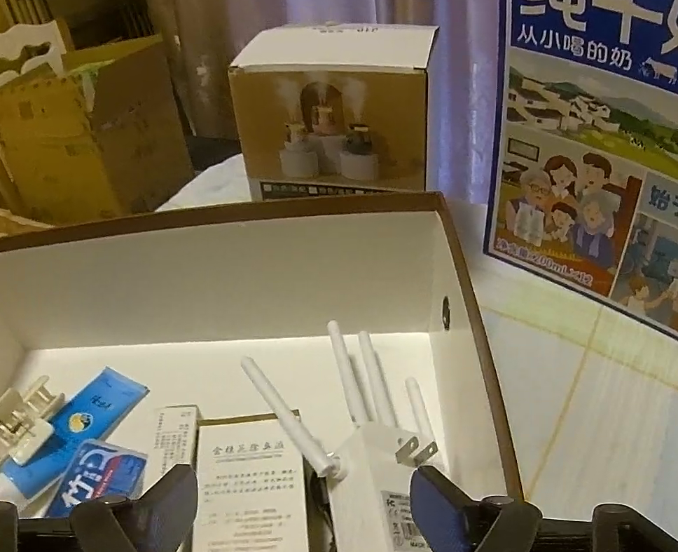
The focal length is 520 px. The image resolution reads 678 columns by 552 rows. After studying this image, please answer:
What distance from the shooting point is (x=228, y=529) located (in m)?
0.232

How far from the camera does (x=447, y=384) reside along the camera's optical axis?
30.2 centimetres

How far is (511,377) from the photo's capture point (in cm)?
34.3

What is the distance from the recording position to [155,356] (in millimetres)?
373

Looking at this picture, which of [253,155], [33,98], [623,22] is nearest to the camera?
[623,22]

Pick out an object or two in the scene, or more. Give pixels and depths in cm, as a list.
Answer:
- narrow carton (173, 433): 27.6 cm
- white router (379, 496): 22.5 cm
- table (586, 391): 32.7 cm
- blue-and-red pack (103, 475): 26.2 cm
- upright milk carton (649, 146): 30.0 cm

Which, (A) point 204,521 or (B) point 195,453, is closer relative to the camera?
(A) point 204,521

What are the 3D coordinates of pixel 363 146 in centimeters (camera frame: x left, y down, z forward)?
(-1.7, -8.7, 34.5)

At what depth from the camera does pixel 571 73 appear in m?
0.309

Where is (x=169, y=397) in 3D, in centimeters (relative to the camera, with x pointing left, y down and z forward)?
(11.7, 8.3, 34.4)

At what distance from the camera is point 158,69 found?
1048 mm

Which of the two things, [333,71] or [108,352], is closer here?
[333,71]

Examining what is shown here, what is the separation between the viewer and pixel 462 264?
0.266 metres

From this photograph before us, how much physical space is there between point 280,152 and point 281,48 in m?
0.077

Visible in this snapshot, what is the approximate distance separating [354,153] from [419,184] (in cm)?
4.9

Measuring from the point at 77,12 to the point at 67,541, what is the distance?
1.819m

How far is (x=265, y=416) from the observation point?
11.30 inches

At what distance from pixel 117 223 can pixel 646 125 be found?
349 millimetres
